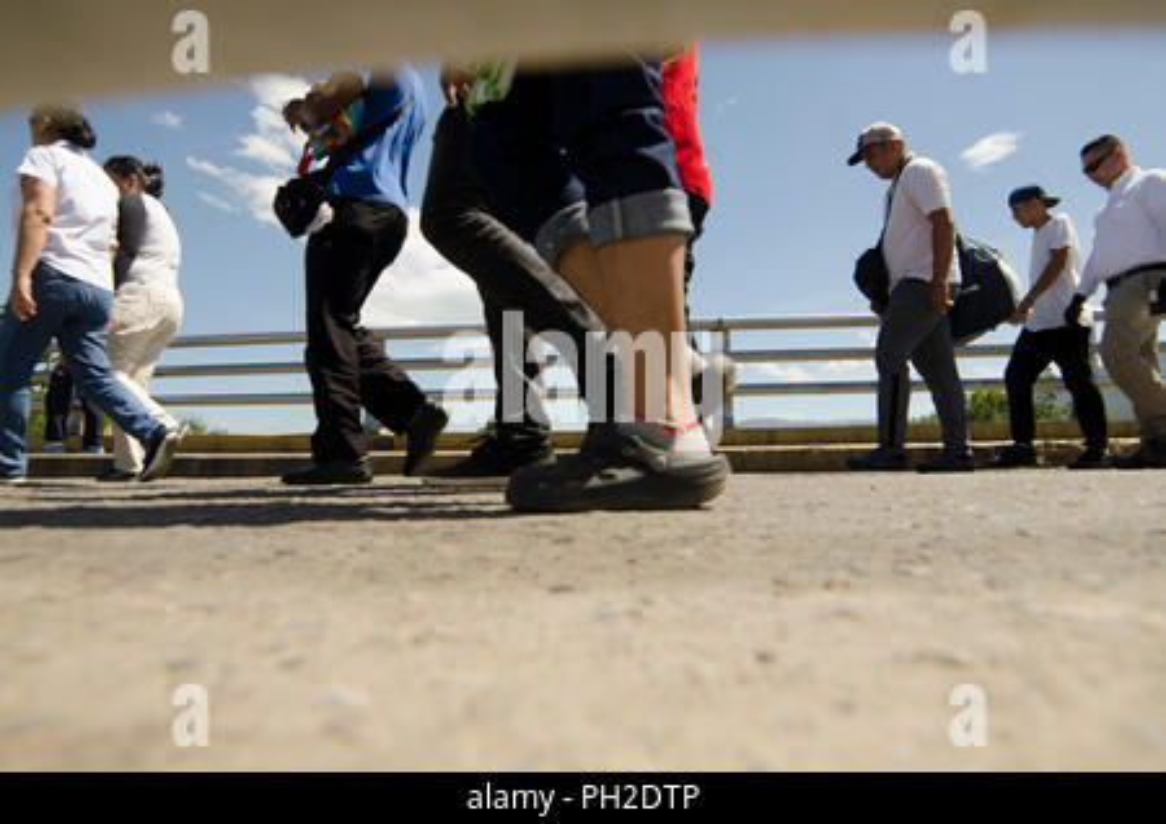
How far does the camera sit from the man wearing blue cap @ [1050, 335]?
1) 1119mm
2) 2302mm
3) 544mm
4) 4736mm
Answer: 4) 4736mm
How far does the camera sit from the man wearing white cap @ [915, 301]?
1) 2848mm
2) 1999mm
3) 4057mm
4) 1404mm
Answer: 3) 4057mm
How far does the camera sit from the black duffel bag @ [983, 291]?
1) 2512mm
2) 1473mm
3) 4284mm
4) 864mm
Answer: 3) 4284mm
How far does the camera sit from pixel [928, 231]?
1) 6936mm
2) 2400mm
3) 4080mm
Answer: 3) 4080mm
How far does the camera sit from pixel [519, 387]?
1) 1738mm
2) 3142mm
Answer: 2) 3142mm
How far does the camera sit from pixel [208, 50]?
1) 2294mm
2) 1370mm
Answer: 2) 1370mm
